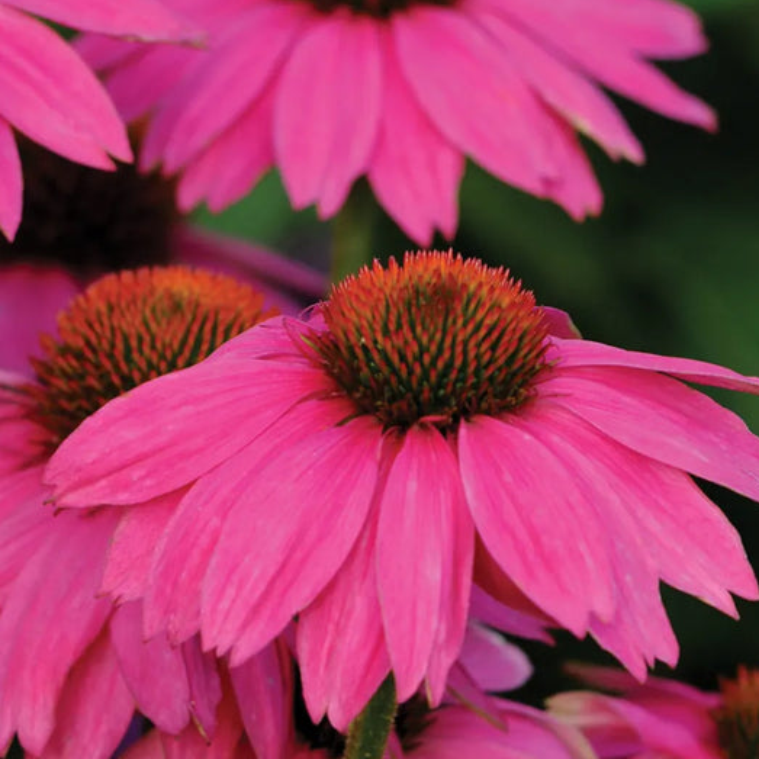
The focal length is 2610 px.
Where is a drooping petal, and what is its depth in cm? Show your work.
Pixel: (423, 560)
Endpoints: (425, 427), (434, 703)
Apparent size = sqrt((434 - 425)^2 + (703 - 427)^2) = 276 px
Physical size: about 3.3 cm
Depth = focal length * physical size / apparent size = 2610 * 3.3 / 276 = 31.2 cm
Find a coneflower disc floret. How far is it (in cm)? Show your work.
Pixel: (135, 337)
Endpoints: (34, 392), (245, 285)
Apparent size = sqrt((245 - 34)^2 + (392 - 285)^2) = 237 px
Physical size: about 3.5 cm
Depth = focal length * physical size / apparent size = 2610 * 3.5 / 237 = 38.5 cm
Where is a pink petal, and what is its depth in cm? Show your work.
Pixel: (167, 408)
Endpoints: (51, 483), (312, 367)
Apparent size = sqrt((312 - 51)^2 + (483 - 367)^2) = 286 px
Physical size: about 3.6 cm
Depth = focal length * physical size / apparent size = 2610 * 3.6 / 286 = 32.9 cm
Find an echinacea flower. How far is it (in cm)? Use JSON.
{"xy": [417, 479], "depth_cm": 32.4}
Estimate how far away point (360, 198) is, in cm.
48.8
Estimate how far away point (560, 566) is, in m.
0.312
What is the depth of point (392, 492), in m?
0.321
